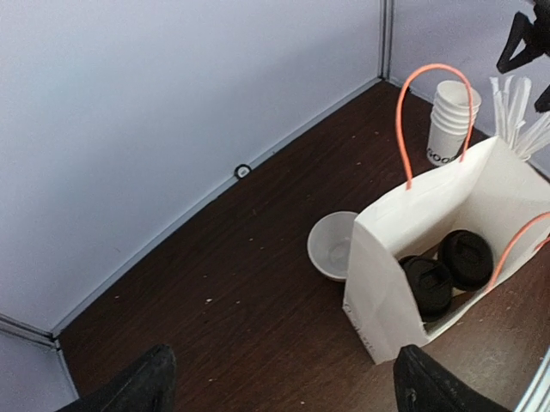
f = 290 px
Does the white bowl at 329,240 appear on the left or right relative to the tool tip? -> right
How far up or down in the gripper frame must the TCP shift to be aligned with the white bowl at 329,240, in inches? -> down by 6.1
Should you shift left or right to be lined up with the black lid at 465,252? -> right
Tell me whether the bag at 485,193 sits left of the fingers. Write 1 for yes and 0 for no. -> 0
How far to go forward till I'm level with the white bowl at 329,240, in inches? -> 14.2
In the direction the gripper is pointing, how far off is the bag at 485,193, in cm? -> 22.4
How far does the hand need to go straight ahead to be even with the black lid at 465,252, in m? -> 0.215
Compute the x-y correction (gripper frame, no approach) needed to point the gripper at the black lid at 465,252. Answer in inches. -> right by 9.3 / down by 3.7
